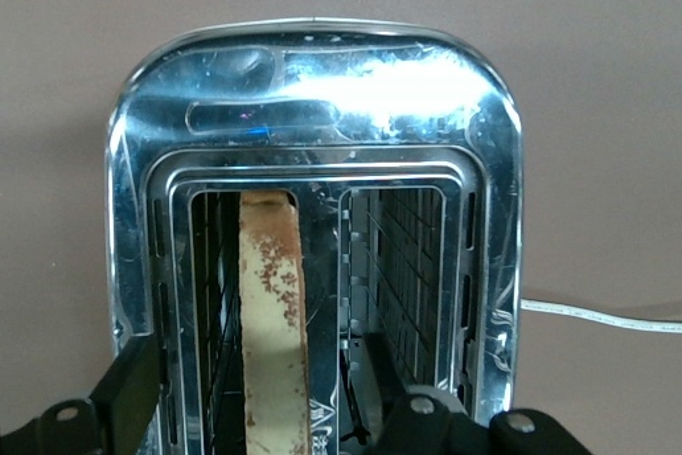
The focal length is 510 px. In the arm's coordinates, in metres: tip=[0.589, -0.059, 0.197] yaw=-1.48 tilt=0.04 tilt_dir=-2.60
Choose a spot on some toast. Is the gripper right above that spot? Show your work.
Toast: pixel (265, 410)
Spot straight below the gripper: (259, 355)
Gap right in the image ≈ 0.002 m
Gap up in the image ≈ -0.006 m
Image right, in the arm's axes = (cos(yaw), sin(yaw)) = (cos(-1.48), sin(-1.48)) = (0.091, -0.996)
Image up, in the arm's axes = (-sin(yaw), cos(yaw)) = (0.996, 0.091)
Move = gap right · image right + gap up · image up = 0.002 · (0.091, -0.996) + (-0.006) · (0.996, 0.091) = (-0.006, -0.003) m
Target = tip + move = (0.589, -0.059) + (-0.006, -0.003) = (0.583, -0.062) m
Length of the move = √((-0.006)² + (-0.003)²) = 0.007 m
Lined up (within 0.02 m)? 0.007 < 0.02, so yes
